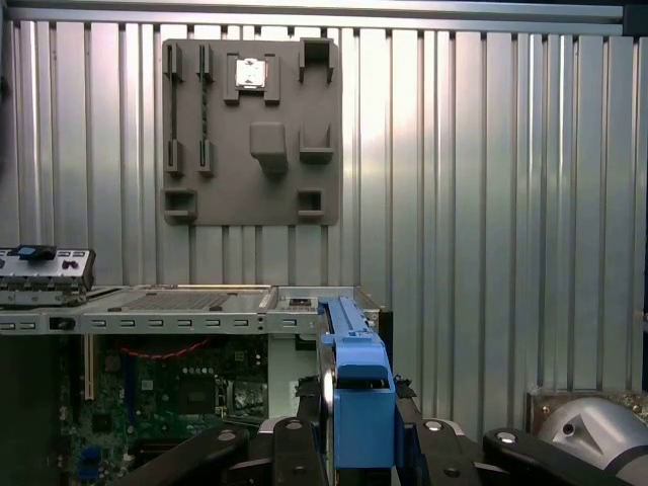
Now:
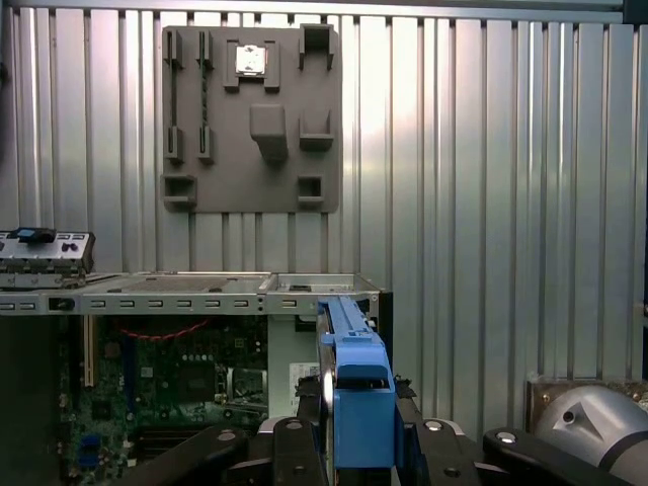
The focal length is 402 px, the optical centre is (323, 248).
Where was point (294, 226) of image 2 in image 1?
[294, 238]
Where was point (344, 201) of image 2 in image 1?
[344, 212]
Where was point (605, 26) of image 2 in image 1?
[605, 39]
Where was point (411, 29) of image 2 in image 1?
[411, 41]
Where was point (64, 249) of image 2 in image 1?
[64, 267]
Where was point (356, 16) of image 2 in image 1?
[356, 29]
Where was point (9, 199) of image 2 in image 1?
[9, 212]
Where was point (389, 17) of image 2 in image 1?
[389, 30]
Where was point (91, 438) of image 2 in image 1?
[91, 451]
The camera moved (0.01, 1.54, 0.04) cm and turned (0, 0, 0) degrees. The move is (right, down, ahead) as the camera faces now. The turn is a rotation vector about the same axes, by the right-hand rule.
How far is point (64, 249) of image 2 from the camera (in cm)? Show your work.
Match in image 1: (64, 267)
Lens distortion: small
Corrected for the turn = (64, 267) rotated by (0, 0, 0) degrees = (64, 267)
Shift in y = 267 - 249 = 18 px
Pixels from centre = 267 - 248 = 19 px
Depth = (focal length * move down - pixels from centre * move ahead) / shift = (402 * 1.54 - 19 * 0.04) / 18 = (619.08 - 0.76) / 18 = 618.32 / 18 = 34.4 cm
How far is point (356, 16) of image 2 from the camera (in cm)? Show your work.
Match in image 1: (356, 29)
Lens distortion: small
Corrected for the turn = (356, 29) rotated by (0, 0, 0) degrees = (356, 29)
Shift in y = 29 - 16 = 13 px
Pixels from centre = 29 - 248 = -219 px
Depth = (focal length * move down - pixels from centre * move ahead) / shift = (402 * 1.54 - (-219) * 0.04) / 13 = (619.08 - (-8.76)) / 13 = 627.84 / 13 = 48.3 cm
